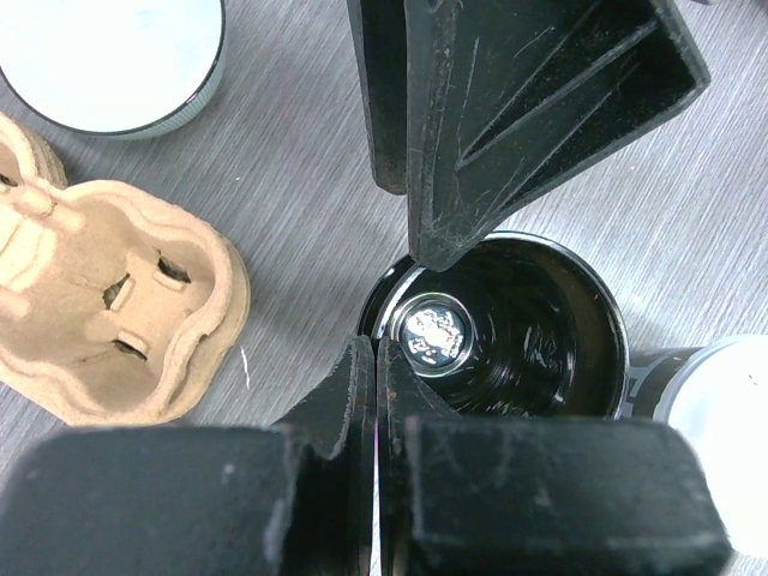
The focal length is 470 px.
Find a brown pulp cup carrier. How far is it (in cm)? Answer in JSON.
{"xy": [126, 294], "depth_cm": 24.8}
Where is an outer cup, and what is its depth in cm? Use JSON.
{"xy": [708, 390], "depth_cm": 18.8}
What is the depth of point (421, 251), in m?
0.132
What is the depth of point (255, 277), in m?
0.281
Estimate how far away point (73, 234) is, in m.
0.224
